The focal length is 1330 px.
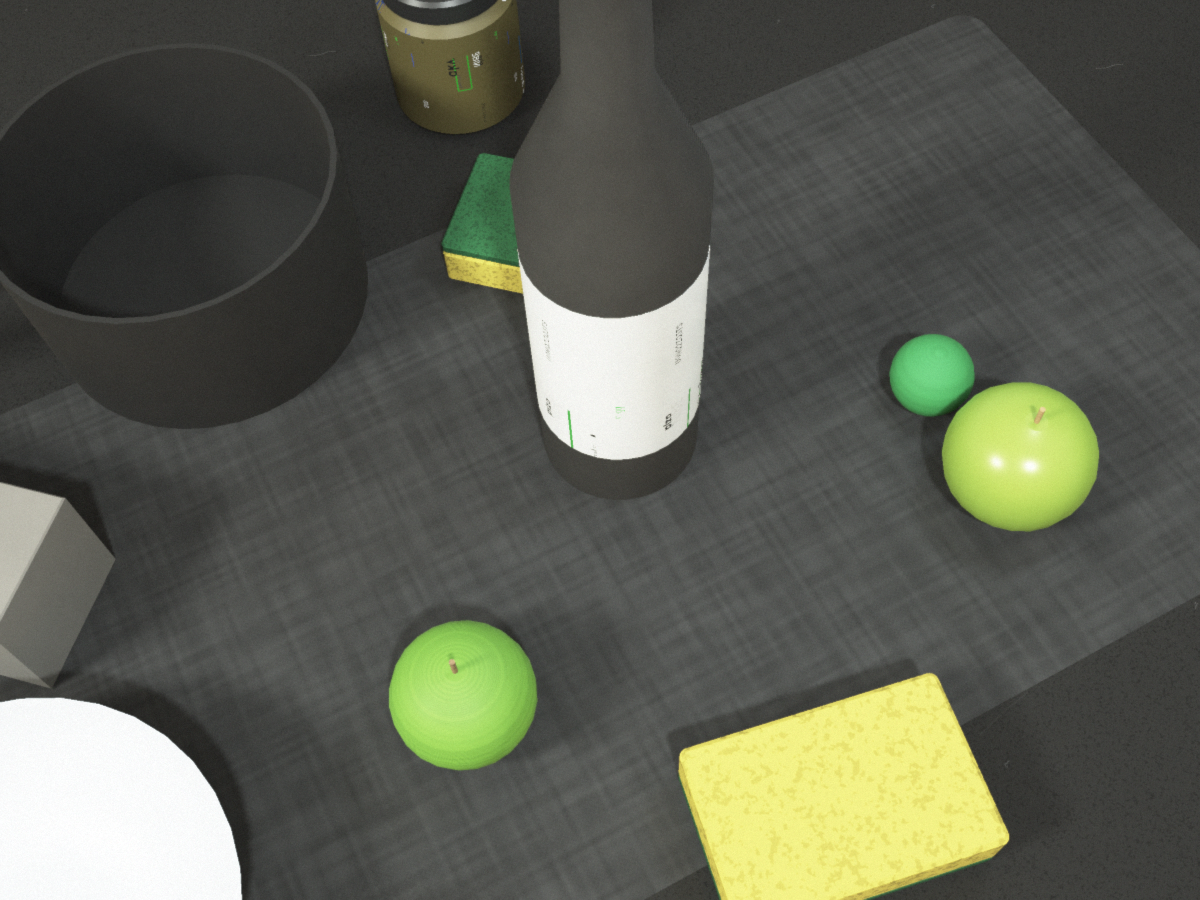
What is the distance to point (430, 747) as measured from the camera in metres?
0.54

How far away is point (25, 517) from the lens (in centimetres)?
57.0

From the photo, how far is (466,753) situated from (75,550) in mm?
203

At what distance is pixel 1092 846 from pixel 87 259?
22.50 inches

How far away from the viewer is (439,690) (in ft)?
1.75

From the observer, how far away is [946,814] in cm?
52.8

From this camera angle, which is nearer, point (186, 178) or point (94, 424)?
point (94, 424)

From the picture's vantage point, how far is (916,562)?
24.29 inches

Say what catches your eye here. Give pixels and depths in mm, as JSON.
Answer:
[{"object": "sponge", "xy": [842, 799], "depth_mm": 533}]

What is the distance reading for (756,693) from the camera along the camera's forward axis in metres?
0.59

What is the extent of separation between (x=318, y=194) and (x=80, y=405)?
168 millimetres

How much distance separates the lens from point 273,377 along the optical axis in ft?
2.13

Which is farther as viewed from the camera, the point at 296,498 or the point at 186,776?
the point at 296,498

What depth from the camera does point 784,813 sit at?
530 mm

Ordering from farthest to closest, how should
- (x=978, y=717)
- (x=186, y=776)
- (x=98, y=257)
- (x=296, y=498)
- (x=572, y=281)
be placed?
(x=98, y=257) → (x=296, y=498) → (x=978, y=717) → (x=186, y=776) → (x=572, y=281)

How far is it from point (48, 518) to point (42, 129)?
212 mm

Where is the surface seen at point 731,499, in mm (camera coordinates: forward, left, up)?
(636, -63, -24)

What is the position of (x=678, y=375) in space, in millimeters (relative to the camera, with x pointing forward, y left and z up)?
(561, -33, 31)
